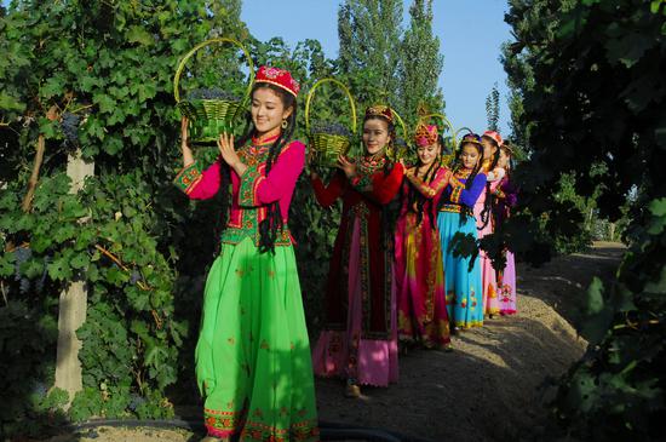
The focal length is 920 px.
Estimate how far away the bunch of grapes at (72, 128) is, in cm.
499.2
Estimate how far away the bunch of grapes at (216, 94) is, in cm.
448.0
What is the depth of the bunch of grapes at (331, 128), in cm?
562.5
